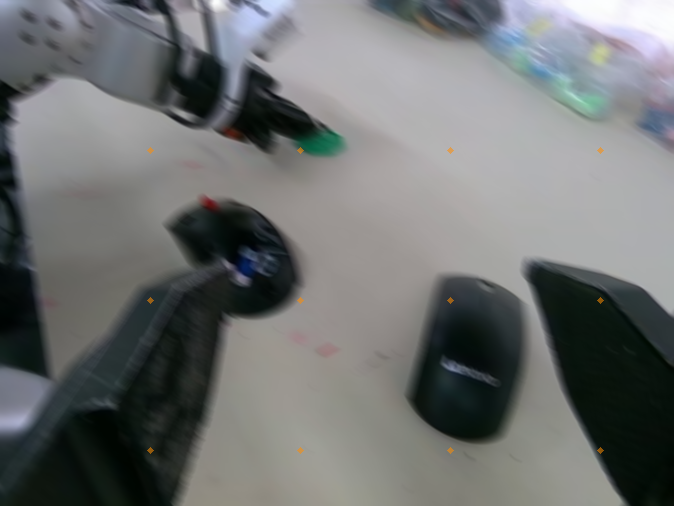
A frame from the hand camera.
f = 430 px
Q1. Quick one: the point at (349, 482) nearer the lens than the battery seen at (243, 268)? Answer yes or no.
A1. Yes

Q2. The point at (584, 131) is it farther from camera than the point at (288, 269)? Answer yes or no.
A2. Yes

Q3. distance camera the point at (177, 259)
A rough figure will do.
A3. It's about 299 mm away.

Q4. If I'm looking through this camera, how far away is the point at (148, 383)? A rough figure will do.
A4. About 62 mm.

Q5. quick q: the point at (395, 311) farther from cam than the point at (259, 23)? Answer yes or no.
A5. No

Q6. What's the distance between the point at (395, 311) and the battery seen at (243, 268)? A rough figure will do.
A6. Best guess: 99 mm.

